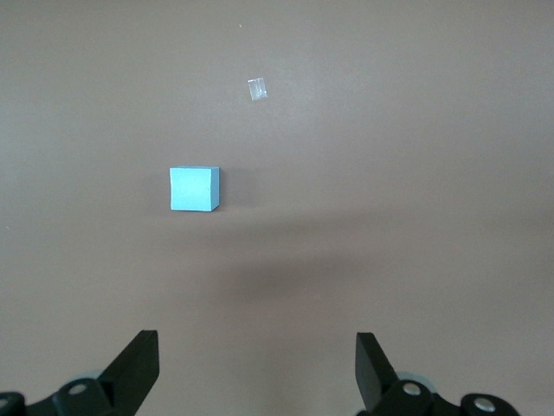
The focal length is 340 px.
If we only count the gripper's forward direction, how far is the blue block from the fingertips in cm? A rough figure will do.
approx. 32 cm
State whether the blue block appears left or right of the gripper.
left
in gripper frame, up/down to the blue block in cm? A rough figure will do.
7 cm up
